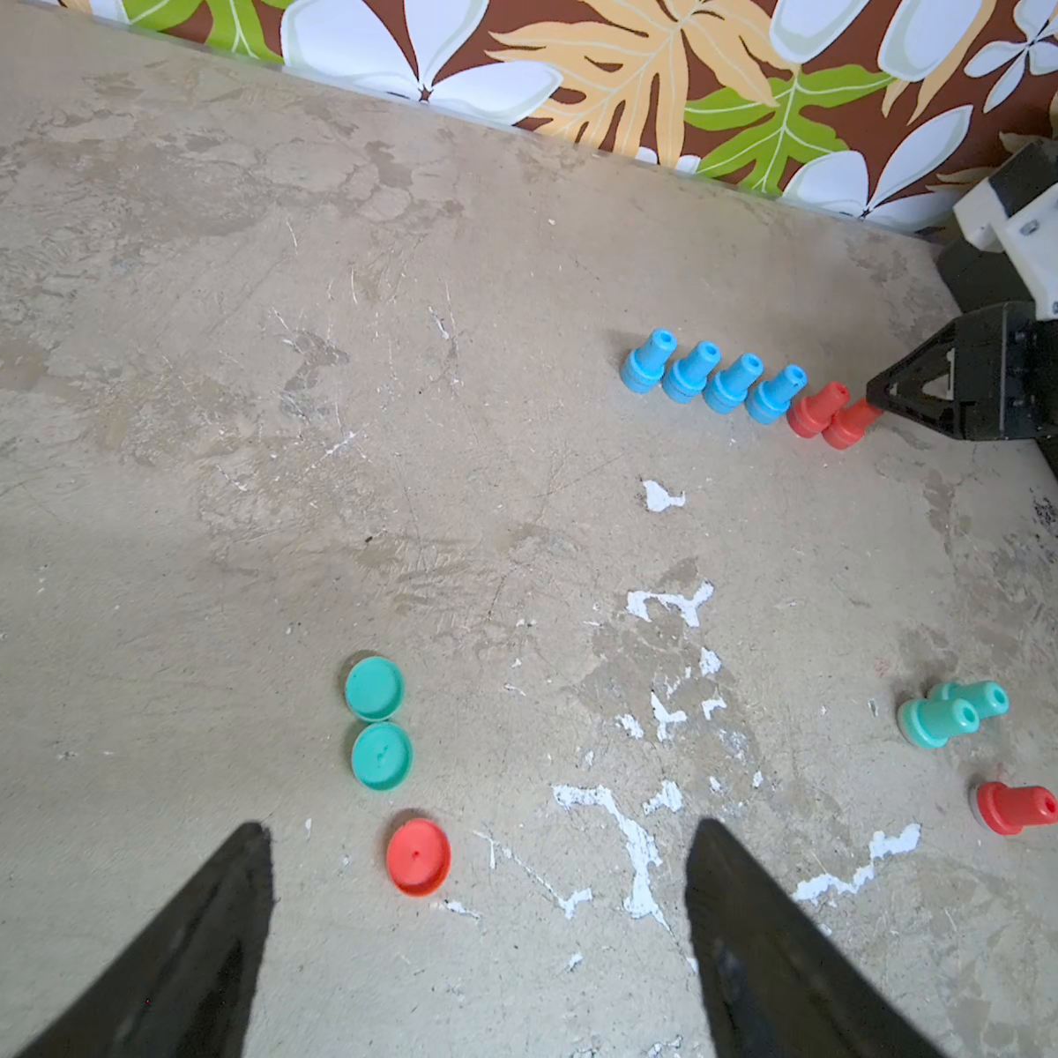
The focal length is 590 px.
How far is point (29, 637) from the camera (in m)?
0.239
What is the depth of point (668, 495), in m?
0.375
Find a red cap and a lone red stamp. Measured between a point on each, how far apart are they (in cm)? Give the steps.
Red cap: pixel (418, 854), depth ~ 24.6 cm
Lone red stamp: pixel (1016, 807), depth ~ 32.5 cm
Offset across the image ~ 31.9 cm
Depth offset = 32.5 - 24.6 = 7.9 cm
Straight-line distance = sqrt(offset across the image**2 + depth offset**2) = sqrt(31.9**2 + 7.9**2) = 32.9 cm
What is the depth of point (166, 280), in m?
0.330
